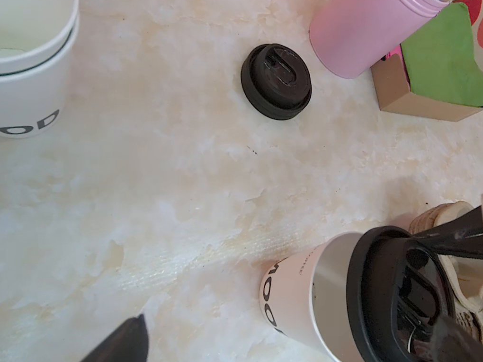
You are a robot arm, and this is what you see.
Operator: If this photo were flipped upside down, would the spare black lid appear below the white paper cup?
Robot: yes
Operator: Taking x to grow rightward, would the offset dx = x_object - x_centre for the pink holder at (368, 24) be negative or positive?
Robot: positive
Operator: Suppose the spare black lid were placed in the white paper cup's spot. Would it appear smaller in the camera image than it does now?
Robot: no
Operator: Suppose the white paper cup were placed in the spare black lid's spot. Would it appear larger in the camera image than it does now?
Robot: no
